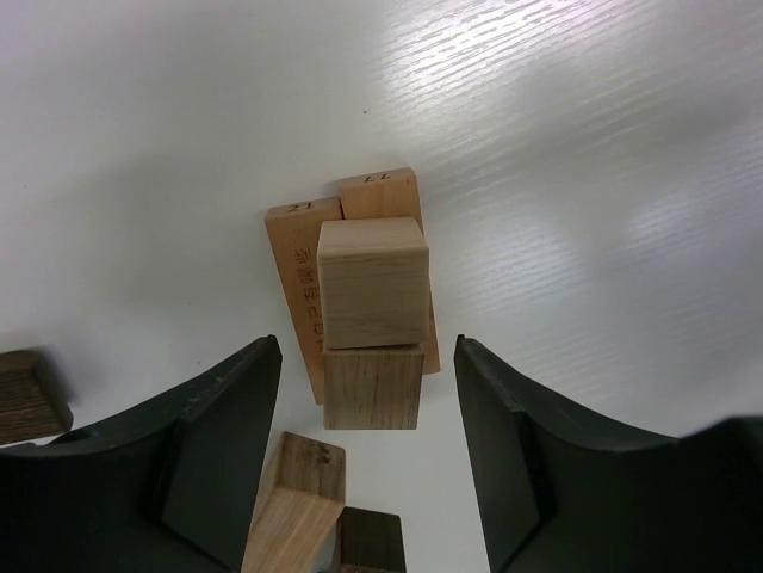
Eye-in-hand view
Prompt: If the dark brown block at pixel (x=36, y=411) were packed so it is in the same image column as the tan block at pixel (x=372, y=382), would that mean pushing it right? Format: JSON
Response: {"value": "yes"}

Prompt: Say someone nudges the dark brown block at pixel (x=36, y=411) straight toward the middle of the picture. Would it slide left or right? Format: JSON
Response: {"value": "right"}

